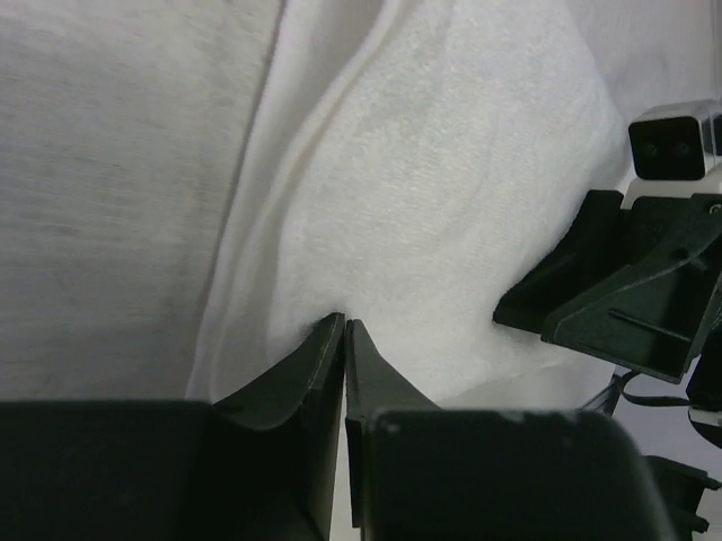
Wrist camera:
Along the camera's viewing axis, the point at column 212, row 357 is 0.126 metres out.
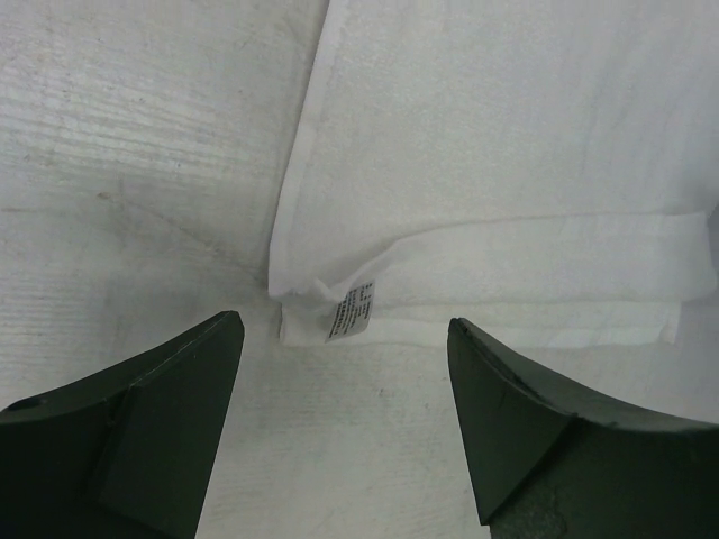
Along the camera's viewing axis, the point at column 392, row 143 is 0.227 metres out.
